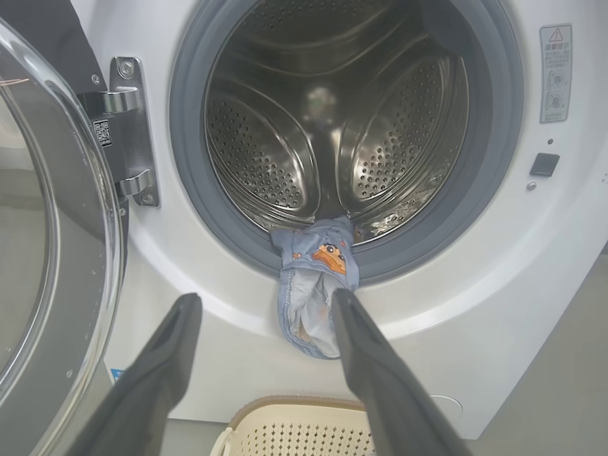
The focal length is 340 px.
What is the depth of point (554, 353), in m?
0.768
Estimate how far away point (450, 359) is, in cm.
45.1
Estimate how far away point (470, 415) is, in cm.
51.6
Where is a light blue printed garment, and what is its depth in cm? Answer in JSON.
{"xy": [320, 268], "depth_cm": 37.8}
